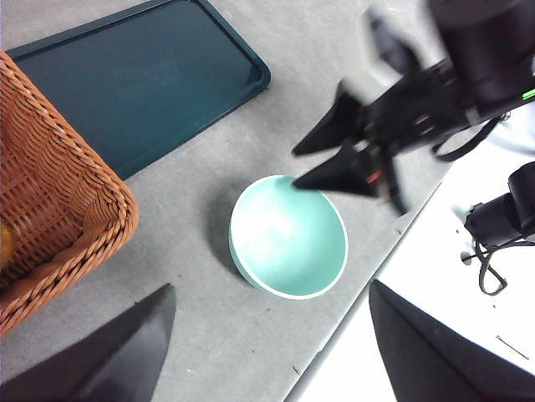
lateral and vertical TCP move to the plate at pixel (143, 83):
0.14 meters to the left; 0.05 meters up
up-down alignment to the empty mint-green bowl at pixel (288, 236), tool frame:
0.11 meters down
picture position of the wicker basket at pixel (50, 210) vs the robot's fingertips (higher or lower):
higher
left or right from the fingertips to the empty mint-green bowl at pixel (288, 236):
right
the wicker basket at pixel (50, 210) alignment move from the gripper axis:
0.19 meters to the left; 0.05 meters down
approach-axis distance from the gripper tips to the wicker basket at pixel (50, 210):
0.19 meters
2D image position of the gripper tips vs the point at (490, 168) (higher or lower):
lower
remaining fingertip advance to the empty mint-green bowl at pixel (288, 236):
0.27 meters
